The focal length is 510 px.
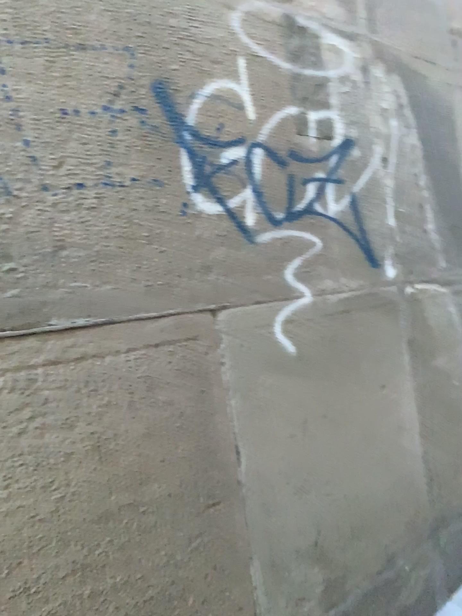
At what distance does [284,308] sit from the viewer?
4.84 ft

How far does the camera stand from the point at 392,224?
6.23 feet

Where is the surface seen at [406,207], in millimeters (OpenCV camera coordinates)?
(667, -356, 1937)

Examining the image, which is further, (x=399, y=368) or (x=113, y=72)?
(x=399, y=368)

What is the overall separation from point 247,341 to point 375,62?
1.25 meters

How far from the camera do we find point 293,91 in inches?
63.4

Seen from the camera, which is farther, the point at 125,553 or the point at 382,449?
the point at 382,449

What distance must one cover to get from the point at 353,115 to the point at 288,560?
1.48 m

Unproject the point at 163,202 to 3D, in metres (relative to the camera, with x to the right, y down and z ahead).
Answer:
(-0.16, -0.24, 1.25)

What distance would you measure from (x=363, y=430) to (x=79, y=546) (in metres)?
0.97

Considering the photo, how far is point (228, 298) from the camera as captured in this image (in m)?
1.37

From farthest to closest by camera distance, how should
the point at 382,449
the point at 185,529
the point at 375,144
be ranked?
the point at 375,144 → the point at 382,449 → the point at 185,529

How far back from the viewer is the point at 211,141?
53.5 inches

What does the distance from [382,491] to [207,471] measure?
2.46ft

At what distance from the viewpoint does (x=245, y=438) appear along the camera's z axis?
4.43 feet

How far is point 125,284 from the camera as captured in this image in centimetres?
116

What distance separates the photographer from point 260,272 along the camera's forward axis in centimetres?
142

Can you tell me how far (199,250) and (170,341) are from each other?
0.25 meters

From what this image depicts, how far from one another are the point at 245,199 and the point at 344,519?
3.32 feet

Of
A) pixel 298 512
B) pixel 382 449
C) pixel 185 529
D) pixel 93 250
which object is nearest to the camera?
pixel 93 250

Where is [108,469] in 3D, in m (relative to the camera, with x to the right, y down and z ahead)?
(-0.26, 0.35, 1.08)

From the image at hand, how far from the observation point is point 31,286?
3.36ft

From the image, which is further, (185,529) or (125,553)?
(185,529)
